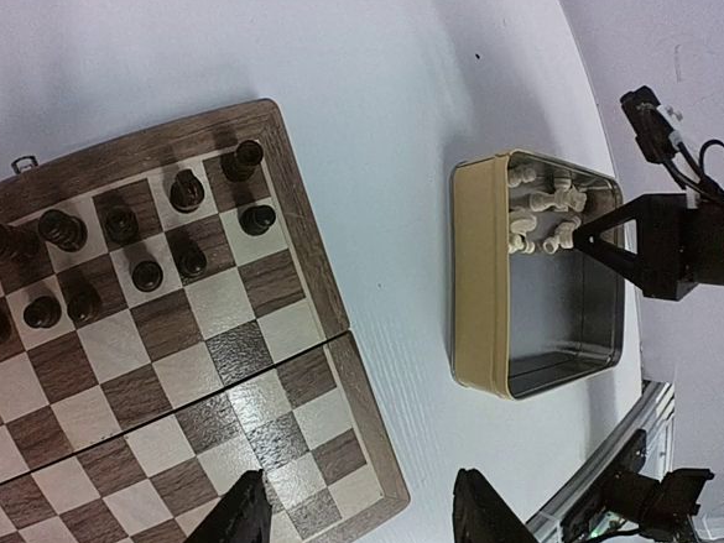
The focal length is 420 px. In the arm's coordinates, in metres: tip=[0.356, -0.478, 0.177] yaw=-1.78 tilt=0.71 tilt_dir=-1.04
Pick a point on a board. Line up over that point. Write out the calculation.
Board: at (207, 375)
Where the gripper would land: (224, 376)
Error right in the picture: about -0.009 m
Error up in the picture: about 0.000 m
Picture right, in the arm's axes = (cos(yaw), sin(yaw)) = (cos(-1.78), sin(-1.78)) = (-0.208, -0.978)
Picture up, in the arm's axes = (-sin(yaw), cos(yaw)) = (0.978, -0.208)
Move = error right * picture right + error up * picture up = -0.009 * (-0.208, -0.978) + 0.000 * (0.978, -0.208) = (0.002, 0.009) m
New position = tip + move = (0.356, -0.478) + (0.002, 0.009) = (0.358, -0.469) m
Length of the move = sqrt(0.002^2 + 0.009^2) = 0.009 m
Lined up already (within 0.02 m)? 0.009 < 0.02, so yes
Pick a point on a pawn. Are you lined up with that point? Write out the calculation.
Pawn: at (42, 313)
Where the gripper would land: (224, 376)
Error right in the picture: about -0.094 m
Error up in the picture: about 0.034 m
Picture right, in the arm's axes = (cos(yaw), sin(yaw)) = (cos(-1.78), sin(-1.78)) = (-0.208, -0.978)
Picture up, in the arm's axes = (-sin(yaw), cos(yaw)) = (0.978, -0.208)
Move = error right * picture right + error up * picture up = -0.094 * (-0.208, -0.978) + 0.034 * (0.978, -0.208) = (0.053, 0.085) m
New position = tip + move = (0.356, -0.478) + (0.053, 0.085) = (0.409, -0.393) m
Length of the move = sqrt(0.053^2 + 0.085^2) = 0.100 m
Lined up (within 0.02 m)? 0.100 >= 0.02, so no
